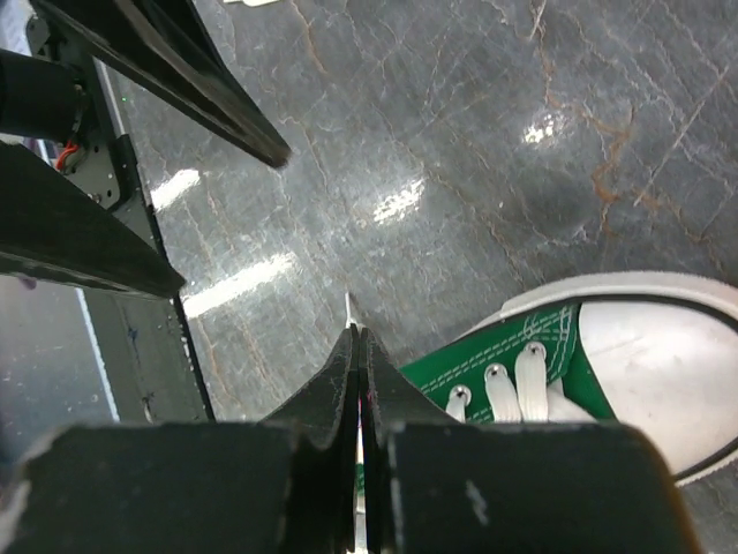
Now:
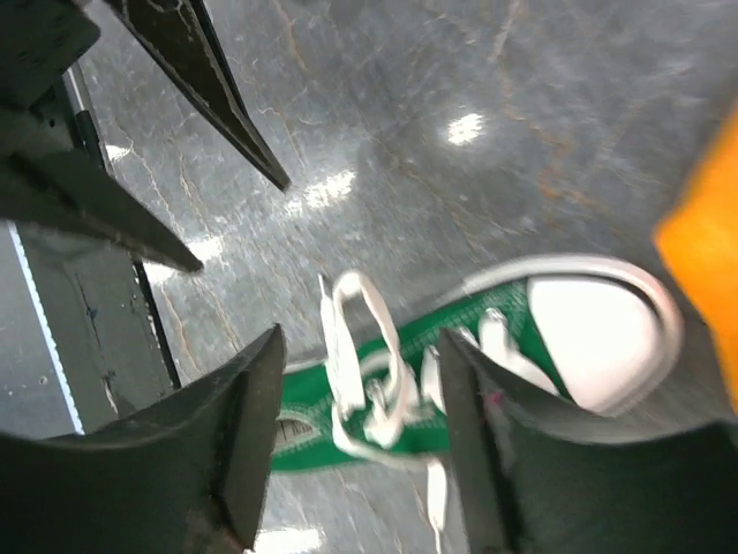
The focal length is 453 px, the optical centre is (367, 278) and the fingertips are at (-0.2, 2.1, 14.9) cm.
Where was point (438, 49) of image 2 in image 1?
[466, 32]
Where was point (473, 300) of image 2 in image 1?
[509, 329]
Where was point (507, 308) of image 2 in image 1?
[551, 341]
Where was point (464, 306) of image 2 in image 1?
[499, 337]
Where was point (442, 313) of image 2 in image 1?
[473, 345]
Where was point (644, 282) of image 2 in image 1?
[733, 304]
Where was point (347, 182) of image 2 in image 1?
[370, 192]
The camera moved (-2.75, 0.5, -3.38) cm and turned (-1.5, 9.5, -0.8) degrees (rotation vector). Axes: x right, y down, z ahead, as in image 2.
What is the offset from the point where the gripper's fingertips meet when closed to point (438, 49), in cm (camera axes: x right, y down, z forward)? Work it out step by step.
Same point in image 1: (466, 32)
Lens distortion: small
With the camera's turn undone = (466, 32) rotated by (1.5, -9.5, 0.8) degrees = (394, 23)
Shift in x = 394 - 438 = -44 px
Pixels from centre = 394 - 367 = 27 px
Depth = (focal length * move right - pixels from centre * move ahead) / shift = (453 * (-2.75) - 27 * (-3.38)) / (-44) = (-1245.75 - (-91.26)) / (-44) = -1154.49 / (-44) = 26.2 cm
Right of the camera ≈ 4.2 cm
Down from the camera ≈ -13.4 cm
Offset = (right, down, depth) - fingertips = (4.2, -13.4, 26.2) - (-0.2, 2.1, 14.9) = (4.4, -15.5, 11.3) cm
Between the fingers? no
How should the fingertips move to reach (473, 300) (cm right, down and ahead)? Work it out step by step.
Same point in image 1: (509, 329)
Lens distortion: small
With the camera's turn undone = (509, 329) rotated by (1.5, -9.5, 0.8) degrees = (429, 317)
Shift in x = 429 - 473 = -44 px
Pixels from centre = 429 - 367 = 62 px
Depth = (focal length * move right - pixels from centre * move ahead) / shift = (453 * (-2.75) - 62 * (-3.38)) / (-44) = (-1245.75 - (-209.56)) / (-44) = -1036.19 / (-44) = 23.5 cm
Right of the camera = (x - centre x) * depth / focal length = (473 - 367) * 23.5 / 453 = 5.5 cm
Down from the camera = (y - centre y) * depth / focal length = (300 - 278) * 23.5 / 453 = 1.1 cm
Offset = (right, down, depth) - fingertips = (5.5, 1.1, 23.5) - (-0.2, 2.1, 14.9) = (5.7, -1.0, 8.6) cm
Between the fingers? no
